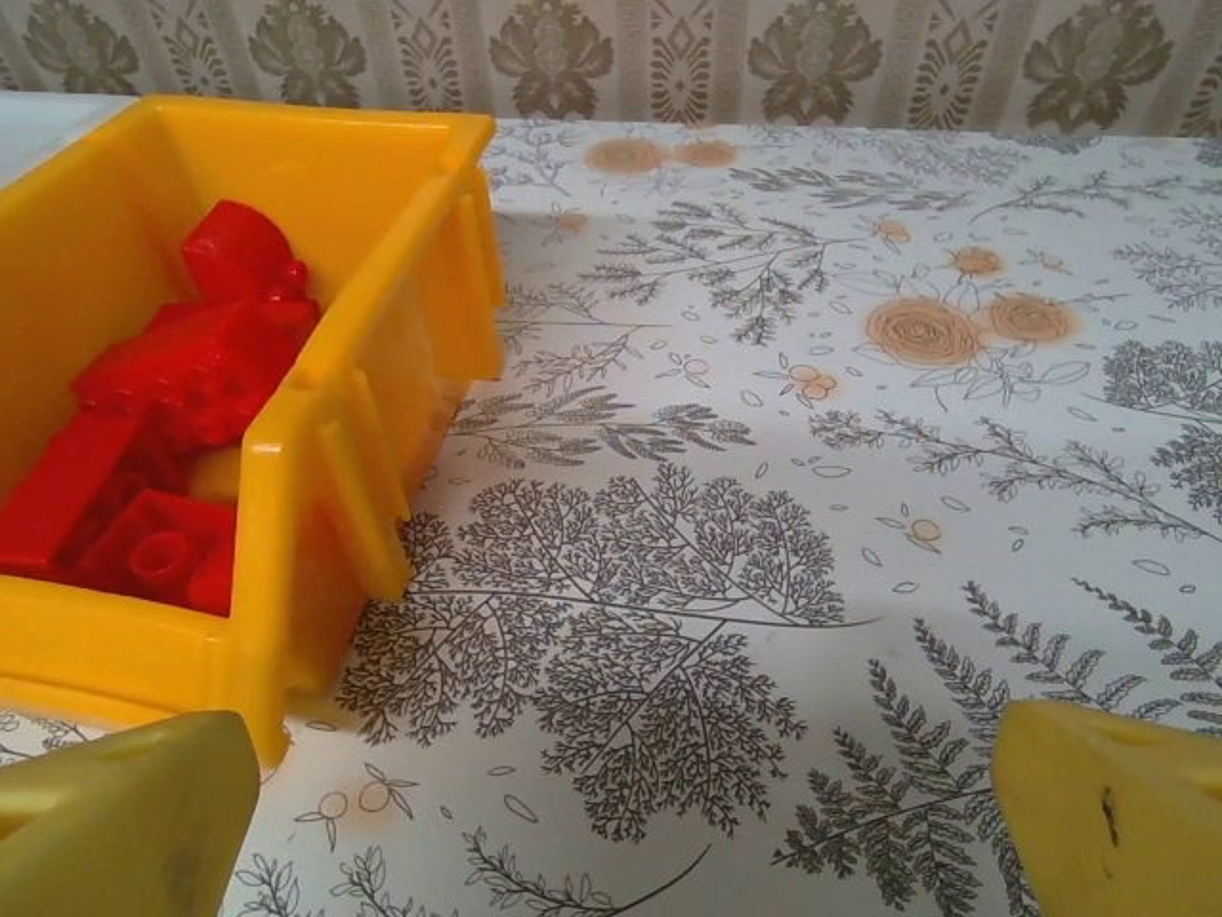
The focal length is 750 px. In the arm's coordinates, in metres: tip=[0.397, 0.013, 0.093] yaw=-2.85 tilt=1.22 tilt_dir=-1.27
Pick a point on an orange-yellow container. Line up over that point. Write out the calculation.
Orange-yellow container: at (375, 195)
Where the gripper would land: (637, 909)
Error right in the image ≈ -0.079 m
Error up in the image ≈ 0.191 m
Image right, in the arm's axes = (cos(yaw), sin(yaw)) = (cos(-2.85), sin(-2.85)) = (-0.958, -0.287)
Image up, in the arm's axes = (-sin(yaw), cos(yaw)) = (0.287, -0.958)
Move = error right * image right + error up * image up = -0.079 * (-0.958, -0.287) + 0.191 * (0.287, -0.958) = (0.130, -0.160) m
Goal = tip + move = (0.397, 0.013) + (0.130, -0.160) = (0.527, -0.147) m
Length of the move = sqrt(0.130^2 + (-0.160)^2) = 0.206 m
Lined up to begin with (within 0.02 m)? 0.206 >= 0.02, so no
